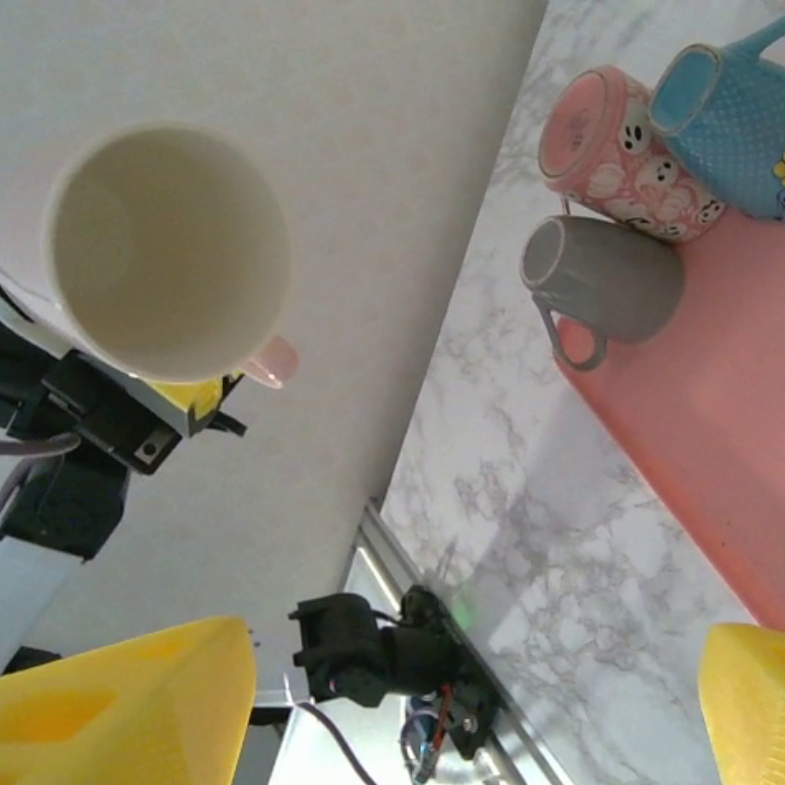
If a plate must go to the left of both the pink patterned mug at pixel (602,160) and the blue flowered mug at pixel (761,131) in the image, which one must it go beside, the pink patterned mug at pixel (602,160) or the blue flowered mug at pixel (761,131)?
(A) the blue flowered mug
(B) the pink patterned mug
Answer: (B) the pink patterned mug
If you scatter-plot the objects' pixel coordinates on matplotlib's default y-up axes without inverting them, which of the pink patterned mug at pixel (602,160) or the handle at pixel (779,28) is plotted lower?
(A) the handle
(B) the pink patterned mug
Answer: (A) the handle
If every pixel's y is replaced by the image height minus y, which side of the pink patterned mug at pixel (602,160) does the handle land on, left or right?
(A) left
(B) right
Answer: (B) right
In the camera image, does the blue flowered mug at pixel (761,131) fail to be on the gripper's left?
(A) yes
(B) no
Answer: (A) yes
